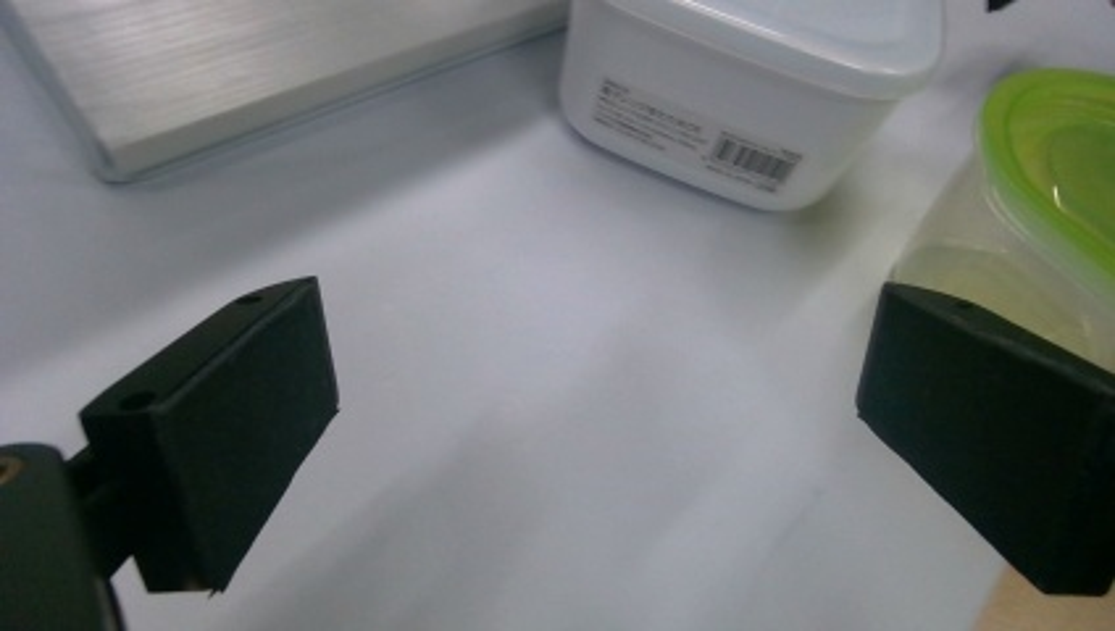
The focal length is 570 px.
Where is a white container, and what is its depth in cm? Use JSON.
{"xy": [750, 93], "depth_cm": 16.9}
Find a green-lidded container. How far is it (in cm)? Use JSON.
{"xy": [1040, 198], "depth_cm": 13.6}
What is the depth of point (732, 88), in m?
0.169
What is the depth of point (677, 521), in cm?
14.1
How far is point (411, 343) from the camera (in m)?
0.156
